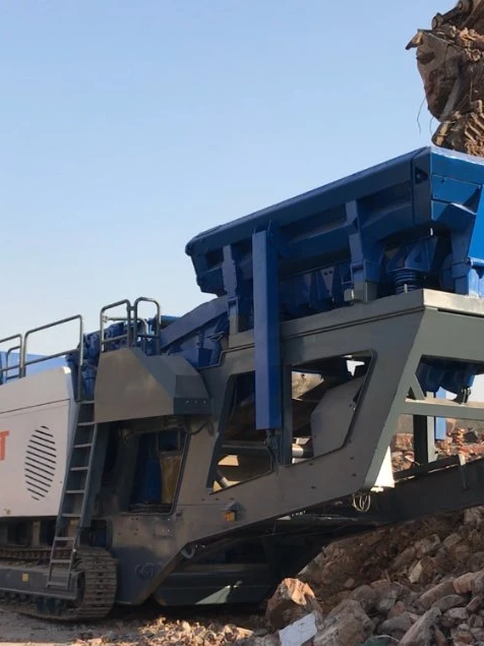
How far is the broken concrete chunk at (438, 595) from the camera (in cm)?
702.7
